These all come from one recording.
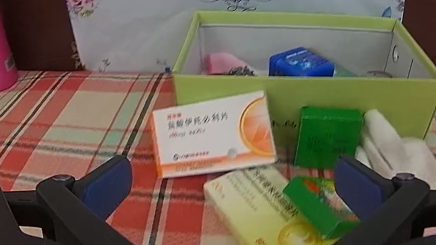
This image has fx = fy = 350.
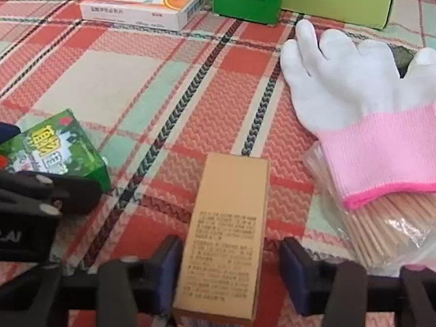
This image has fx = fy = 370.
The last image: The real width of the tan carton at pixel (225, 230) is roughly 3 centimetres.
